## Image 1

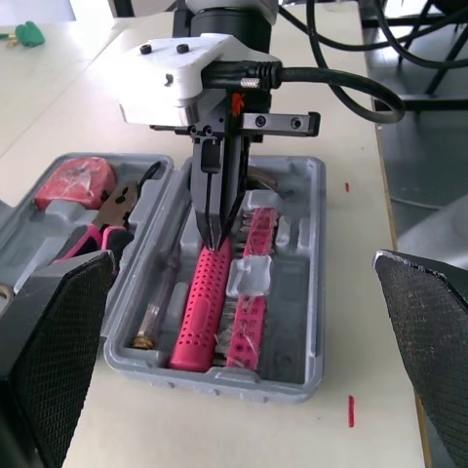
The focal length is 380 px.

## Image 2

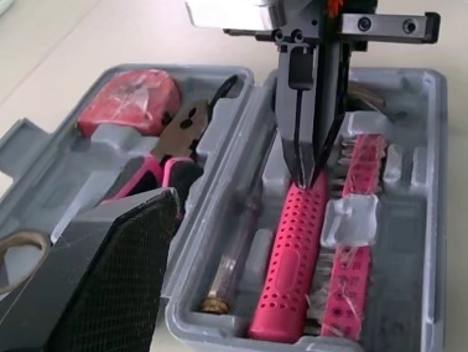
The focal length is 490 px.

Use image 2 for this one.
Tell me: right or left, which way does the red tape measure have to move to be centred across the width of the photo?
right
